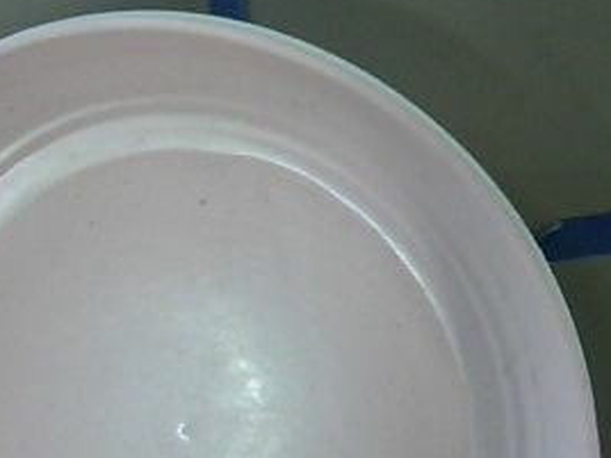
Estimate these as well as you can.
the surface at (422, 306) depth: 25.0 cm
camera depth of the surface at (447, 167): 22.3 cm
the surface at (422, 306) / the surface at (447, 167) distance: 4.2 cm
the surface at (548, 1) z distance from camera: 23.8 cm
